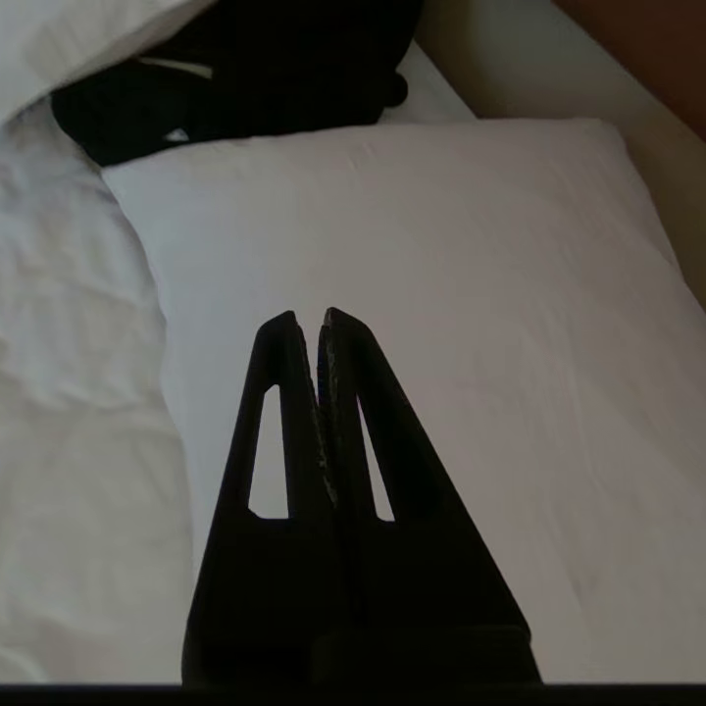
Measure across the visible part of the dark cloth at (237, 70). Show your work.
True size ≈ 39.6 cm
Edge pixels: (52, 100), (409, 44)
Size in the image = √((409 − 52)² + (100 − 44)²) = 361 px
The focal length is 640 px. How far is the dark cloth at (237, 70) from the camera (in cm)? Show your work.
Distance from the camera = focal length × true size / size in the image = 640 × 39.6 / 361 = 70.2 cm
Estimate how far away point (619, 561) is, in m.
0.292
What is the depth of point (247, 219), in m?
0.427
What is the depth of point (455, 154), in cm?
42.8
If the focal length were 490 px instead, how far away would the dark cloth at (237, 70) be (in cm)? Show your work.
Distance from the camera = focal length × true size / size in the image = 490 × 39.6 / 361 = 53.8 cm
